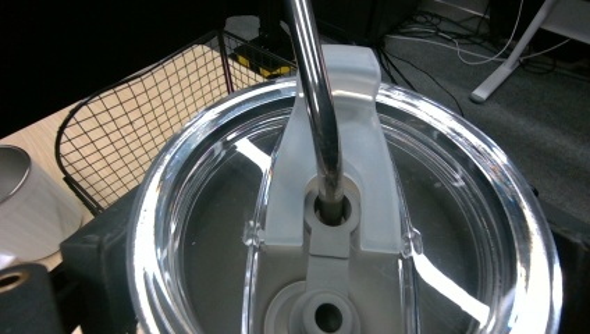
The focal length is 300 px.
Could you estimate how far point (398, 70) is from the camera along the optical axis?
1.619m

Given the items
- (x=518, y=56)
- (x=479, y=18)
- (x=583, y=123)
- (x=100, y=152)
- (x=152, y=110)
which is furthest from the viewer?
(x=479, y=18)

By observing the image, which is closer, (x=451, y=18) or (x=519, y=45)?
(x=519, y=45)

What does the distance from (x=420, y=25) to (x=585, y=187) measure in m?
1.265

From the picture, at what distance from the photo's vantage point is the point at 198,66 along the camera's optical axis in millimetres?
559

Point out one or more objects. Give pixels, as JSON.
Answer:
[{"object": "clear lid", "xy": [209, 209]}, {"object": "metal straw", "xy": [313, 89]}]

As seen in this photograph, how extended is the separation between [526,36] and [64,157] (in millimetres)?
1876

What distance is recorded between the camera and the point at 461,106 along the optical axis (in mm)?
1456

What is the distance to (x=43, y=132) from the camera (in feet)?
1.467

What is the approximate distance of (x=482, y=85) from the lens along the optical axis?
4.923 ft

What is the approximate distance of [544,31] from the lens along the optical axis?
1.594 metres

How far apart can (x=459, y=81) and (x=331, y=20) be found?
745mm

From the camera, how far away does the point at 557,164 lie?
124.8 cm

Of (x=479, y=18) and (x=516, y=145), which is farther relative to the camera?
(x=479, y=18)

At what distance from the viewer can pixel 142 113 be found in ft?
1.562

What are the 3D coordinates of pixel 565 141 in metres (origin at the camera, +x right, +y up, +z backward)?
(1.204, 0.113, -1.333)

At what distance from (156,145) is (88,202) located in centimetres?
14.3

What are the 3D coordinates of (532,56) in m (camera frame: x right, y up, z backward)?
(1.283, 0.596, -1.619)
